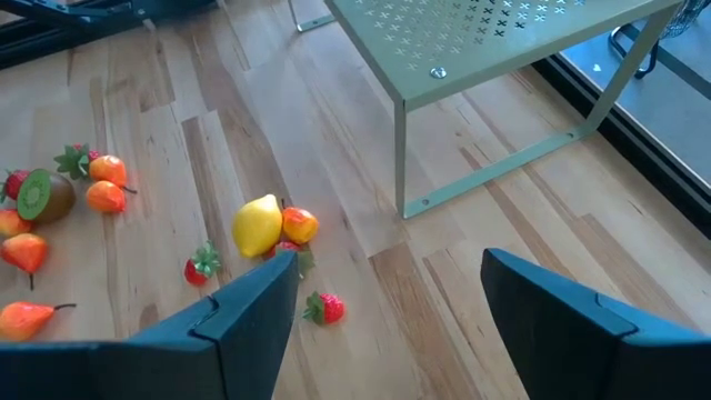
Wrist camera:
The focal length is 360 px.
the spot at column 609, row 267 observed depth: 0.304 metres.
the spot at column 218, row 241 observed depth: 0.343 metres.
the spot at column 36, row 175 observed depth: 0.353 metres.
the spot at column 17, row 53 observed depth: 0.495 metres.
